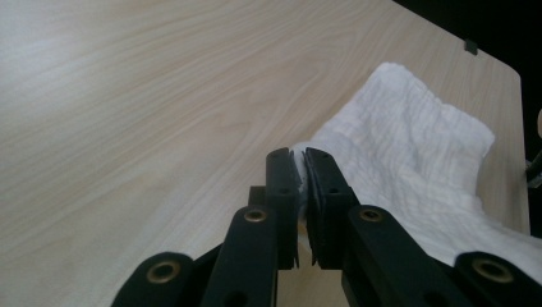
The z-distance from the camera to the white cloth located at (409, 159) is 23cm.
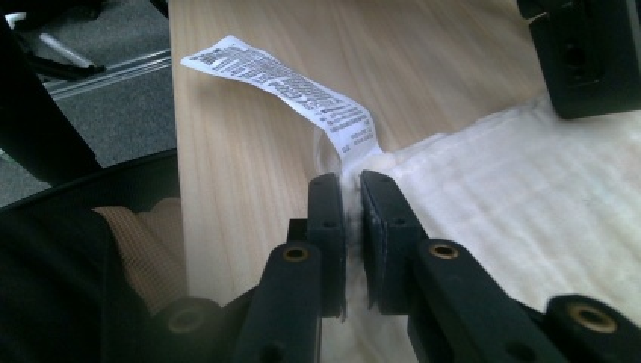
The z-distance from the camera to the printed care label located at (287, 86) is 13cm.
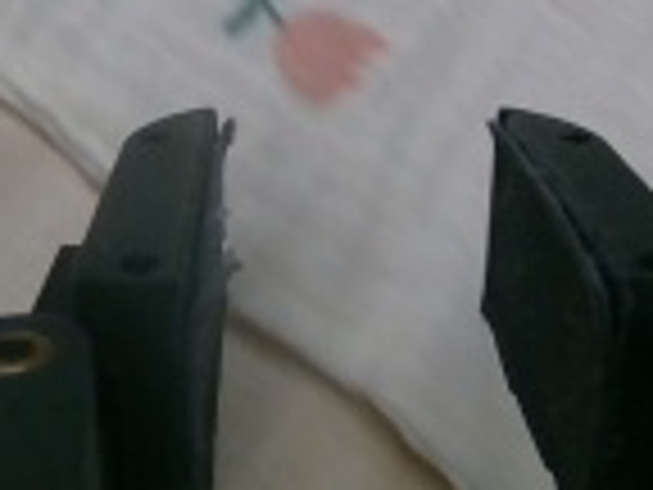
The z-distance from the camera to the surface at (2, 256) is 13cm.
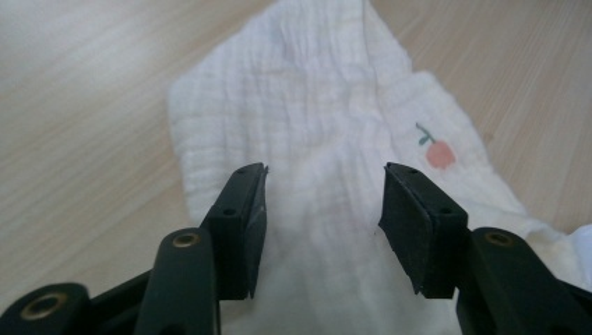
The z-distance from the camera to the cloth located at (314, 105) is 17cm.
